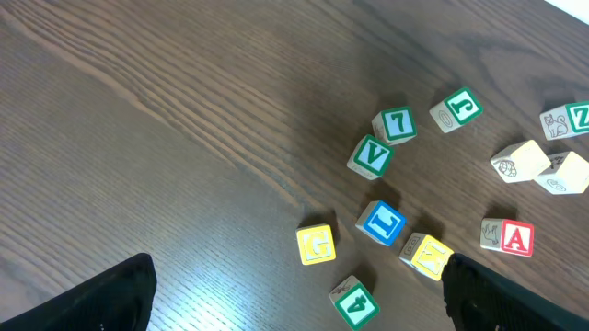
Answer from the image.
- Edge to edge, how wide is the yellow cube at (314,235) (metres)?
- A grasp on the yellow cube at (314,235) requires a jaw opening of about 0.03m.
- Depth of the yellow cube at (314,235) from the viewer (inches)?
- The distance between the lens and the yellow cube at (314,235) is 10in.
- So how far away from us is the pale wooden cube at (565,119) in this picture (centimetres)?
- The camera is separated from the pale wooden cube at (565,119) by 29cm.
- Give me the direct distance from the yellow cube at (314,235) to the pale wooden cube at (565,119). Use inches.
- Between the yellow cube at (314,235) and the pale wooden cube at (565,119), the distance is 11in.
